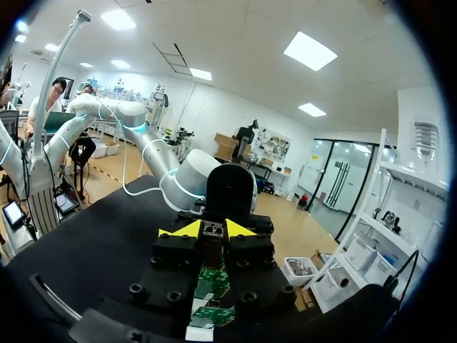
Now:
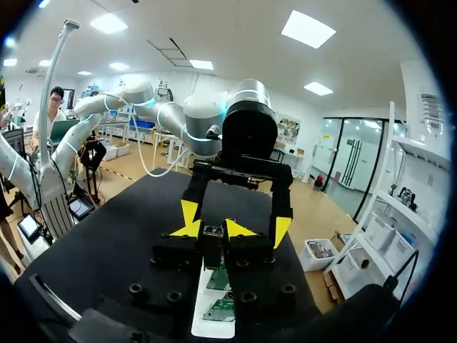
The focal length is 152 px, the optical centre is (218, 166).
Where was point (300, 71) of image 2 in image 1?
[297, 92]
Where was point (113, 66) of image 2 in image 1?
[115, 62]
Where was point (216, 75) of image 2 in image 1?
[213, 86]
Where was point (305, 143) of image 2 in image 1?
[293, 162]
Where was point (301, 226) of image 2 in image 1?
[282, 244]
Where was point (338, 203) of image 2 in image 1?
[320, 223]
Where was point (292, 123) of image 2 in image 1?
[282, 142]
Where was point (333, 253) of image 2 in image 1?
[312, 271]
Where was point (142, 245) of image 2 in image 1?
[128, 249]
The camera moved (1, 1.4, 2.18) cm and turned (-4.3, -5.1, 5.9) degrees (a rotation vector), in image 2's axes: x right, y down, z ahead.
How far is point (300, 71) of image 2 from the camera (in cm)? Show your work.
Same point in image 1: (297, 92)
Lens distortion: too large to triangulate
Depth: about 235.1 cm
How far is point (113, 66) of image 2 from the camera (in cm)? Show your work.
Same point in image 1: (115, 62)
Lens distortion: too large to triangulate
Depth: about 314.9 cm
